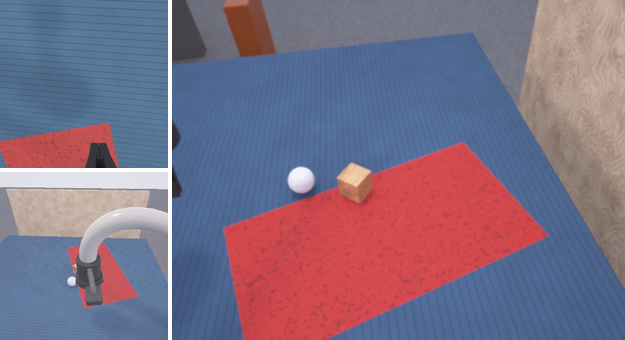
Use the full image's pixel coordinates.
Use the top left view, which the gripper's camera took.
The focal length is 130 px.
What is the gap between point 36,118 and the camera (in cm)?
25.7

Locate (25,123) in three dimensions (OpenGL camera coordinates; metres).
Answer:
(-0.115, -0.079, -0.262)

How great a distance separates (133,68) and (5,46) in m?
0.225

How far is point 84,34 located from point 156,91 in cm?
15.5

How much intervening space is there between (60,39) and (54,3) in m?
0.056

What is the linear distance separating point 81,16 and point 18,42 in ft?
0.386

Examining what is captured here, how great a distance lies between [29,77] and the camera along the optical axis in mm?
240

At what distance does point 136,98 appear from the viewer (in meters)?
0.228

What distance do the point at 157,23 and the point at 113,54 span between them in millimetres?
80

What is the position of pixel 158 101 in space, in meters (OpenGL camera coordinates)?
(0.129, -0.030, -0.225)

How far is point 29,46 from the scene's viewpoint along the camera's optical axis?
22.8 cm

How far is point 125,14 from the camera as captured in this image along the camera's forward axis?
0.662 feet

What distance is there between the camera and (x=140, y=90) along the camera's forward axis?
0.736 ft

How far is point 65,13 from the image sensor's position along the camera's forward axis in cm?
21.1

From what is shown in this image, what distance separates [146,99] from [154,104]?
1.7 cm

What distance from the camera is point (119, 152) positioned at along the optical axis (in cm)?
25.4

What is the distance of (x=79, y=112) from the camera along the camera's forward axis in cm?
24.5

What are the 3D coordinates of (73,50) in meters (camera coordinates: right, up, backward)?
(-0.017, 0.056, -0.222)
